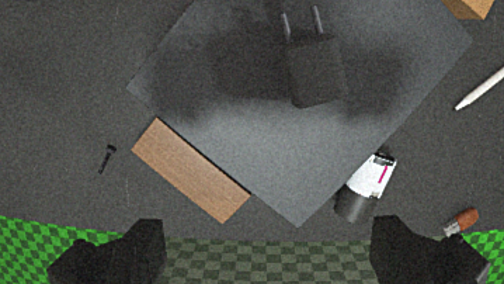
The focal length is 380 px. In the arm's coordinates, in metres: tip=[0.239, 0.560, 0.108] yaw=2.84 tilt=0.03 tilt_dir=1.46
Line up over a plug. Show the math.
Plug: at (312, 66)
Going straight down, the gripper lands at: (265, 139)
Gap right in the image: about 0.028 m
Gap up in the image: about 0.049 m
Image right, in the arm's axes = (cos(yaw), sin(yaw)) = (cos(2.84), sin(2.84)) = (-0.955, 0.297)
Image up, in the arm's axes = (-sin(yaw), cos(yaw)) = (-0.297, -0.955)
Move = gap right * image right + gap up * image up = 0.028 * (-0.955, 0.297) + 0.049 * (-0.297, -0.955) = (-0.041, -0.038) m
Target = tip + move = (0.239, 0.560) + (-0.041, -0.038) = (0.198, 0.522) m
Length of the move = sqrt((-0.041)^2 + (-0.038)^2) = 0.056 m
Lined up already (within 0.02 m)? 0.056 >= 0.02, so no
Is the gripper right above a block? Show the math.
Block: at (190, 170)
Going straight down, the gripper lands at: (265, 139)
Gap right in the image: about -0.062 m
Gap up in the image: about -0.040 m
Image right, in the arm's axes = (cos(yaw), sin(yaw)) = (cos(2.84), sin(2.84)) = (-0.955, 0.297)
Image up, in the arm's axes = (-sin(yaw), cos(yaw)) = (-0.297, -0.955)
Move = gap right * image right + gap up * image up = -0.062 * (-0.955, 0.297) + (-0.040) * (-0.297, -0.955) = (0.071, 0.020) m
Target = tip + move = (0.239, 0.560) + (0.071, 0.020) = (0.310, 0.580) m
Length of the move = sqrt(0.071^2 + 0.020^2) = 0.074 m
Lined up (within 0.02 m)? 0.074 >= 0.02, so no
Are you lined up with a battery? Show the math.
Battery: at (364, 189)
Going straight down, the gripper lands at: (265, 139)
Gap right in the image: about 0.079 m
Gap up in the image: about -0.056 m
Image right, in the arm's axes = (cos(yaw), sin(yaw)) = (cos(2.84), sin(2.84)) = (-0.955, 0.297)
Image up, in the arm's axes = (-sin(yaw), cos(yaw)) = (-0.297, -0.955)
Move = gap right * image right + gap up * image up = 0.079 * (-0.955, 0.297) + (-0.056) * (-0.297, -0.955) = (-0.059, 0.077) m
Target = tip + move = (0.239, 0.560) + (-0.059, 0.077) = (0.180, 0.637) m
Length of the move = sqrt((-0.059)^2 + 0.077^2) = 0.097 m
Lined up (within 0.02 m)? 0.097 >= 0.02, so no
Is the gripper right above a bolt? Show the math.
Bolt: at (110, 151)
Going straight down, the gripper lands at: (265, 139)
Gap right in the image: about -0.136 m
Gap up in the image: about -0.028 m
Image right, in the arm's axes = (cos(yaw), sin(yaw)) = (cos(2.84), sin(2.84)) = (-0.955, 0.297)
Image up, in the arm's axes = (-sin(yaw), cos(yaw)) = (-0.297, -0.955)
Move = gap right * image right + gap up * image up = -0.136 * (-0.955, 0.297) + (-0.028) * (-0.297, -0.955) = (0.138, -0.014) m
Target = tip + move = (0.239, 0.560) + (0.138, -0.014) = (0.377, 0.546) m
Length of the move = sqrt(0.138^2 + (-0.014)^2) = 0.139 m
Lined up (within 0.02 m)? 0.139 >= 0.02, so no
